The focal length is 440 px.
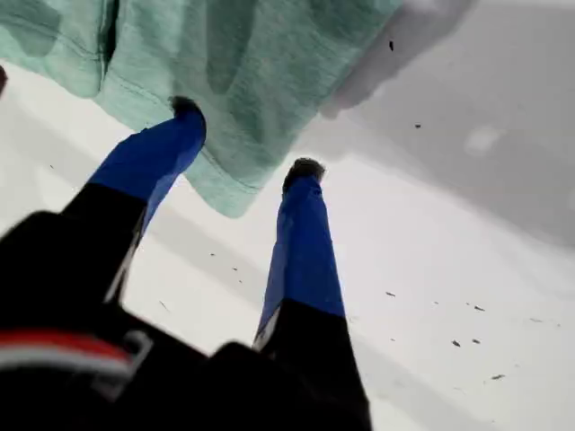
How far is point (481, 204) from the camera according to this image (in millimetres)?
150
